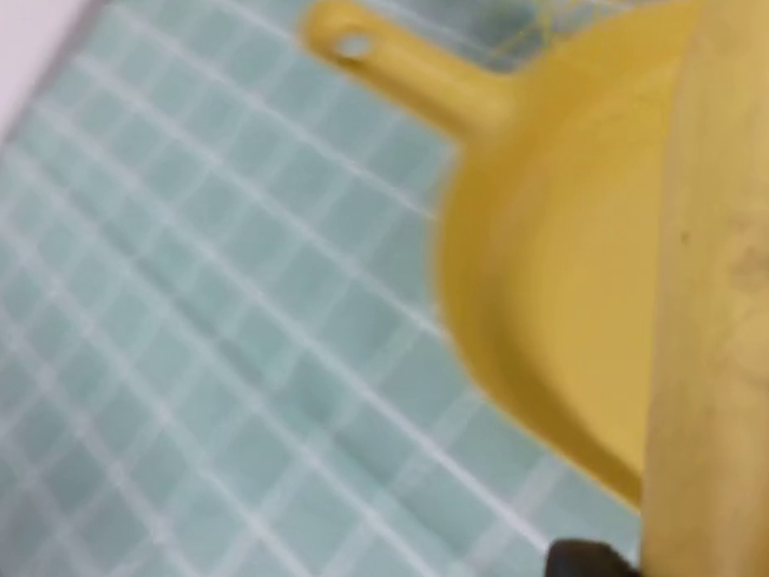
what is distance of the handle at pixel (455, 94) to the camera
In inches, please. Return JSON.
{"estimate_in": 16.3}

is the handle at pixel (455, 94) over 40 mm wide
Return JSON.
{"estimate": false}

